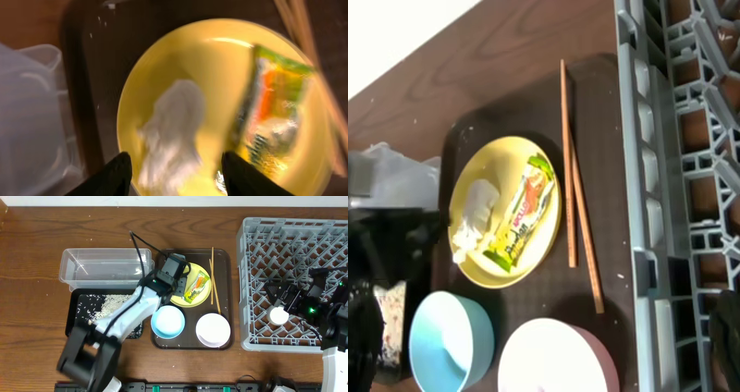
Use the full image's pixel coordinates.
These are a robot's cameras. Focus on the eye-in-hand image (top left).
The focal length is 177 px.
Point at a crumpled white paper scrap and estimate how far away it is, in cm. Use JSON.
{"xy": [173, 130], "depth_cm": 14.7}
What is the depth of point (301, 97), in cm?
16.3
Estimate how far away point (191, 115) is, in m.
0.155
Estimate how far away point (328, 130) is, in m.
0.161
